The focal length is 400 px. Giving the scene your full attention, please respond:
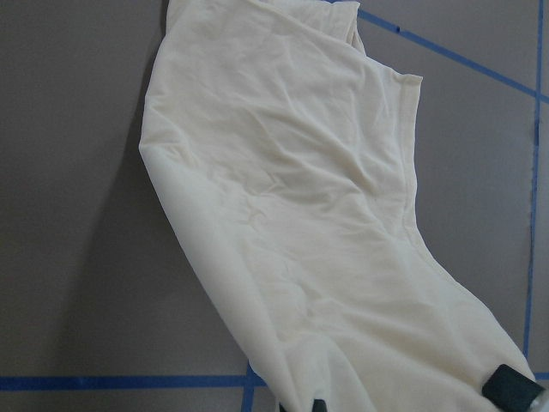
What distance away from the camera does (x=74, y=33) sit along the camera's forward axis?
0.315 meters

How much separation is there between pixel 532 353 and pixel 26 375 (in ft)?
1.903

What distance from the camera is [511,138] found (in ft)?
1.782

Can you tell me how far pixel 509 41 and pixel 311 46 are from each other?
339 mm

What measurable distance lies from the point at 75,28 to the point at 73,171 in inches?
4.50

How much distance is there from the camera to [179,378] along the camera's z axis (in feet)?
1.089

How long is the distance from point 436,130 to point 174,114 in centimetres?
31.6

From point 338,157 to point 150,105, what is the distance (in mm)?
182

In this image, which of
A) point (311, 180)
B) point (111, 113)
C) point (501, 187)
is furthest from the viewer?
point (501, 187)

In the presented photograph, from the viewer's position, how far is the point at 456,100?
0.500 metres

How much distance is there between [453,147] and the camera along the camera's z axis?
1.616 ft

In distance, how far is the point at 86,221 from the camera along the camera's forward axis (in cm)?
31.0

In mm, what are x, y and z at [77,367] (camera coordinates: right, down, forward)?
(-149, 120, 300)

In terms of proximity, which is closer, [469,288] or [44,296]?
[44,296]

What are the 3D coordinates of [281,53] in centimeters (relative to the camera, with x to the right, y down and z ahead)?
(0.7, -14.9, 38.4)

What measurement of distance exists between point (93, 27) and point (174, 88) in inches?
3.09

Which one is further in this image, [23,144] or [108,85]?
[108,85]

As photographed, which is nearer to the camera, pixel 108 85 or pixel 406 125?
pixel 108 85

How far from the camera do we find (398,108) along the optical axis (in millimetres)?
445

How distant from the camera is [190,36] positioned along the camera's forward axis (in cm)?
34.7

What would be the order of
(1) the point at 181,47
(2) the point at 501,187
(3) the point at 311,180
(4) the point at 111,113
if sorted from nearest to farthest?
(4) the point at 111,113
(1) the point at 181,47
(3) the point at 311,180
(2) the point at 501,187

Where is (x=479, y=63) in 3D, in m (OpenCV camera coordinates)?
(0.270, -0.190, 0.524)

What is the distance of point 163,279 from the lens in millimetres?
332
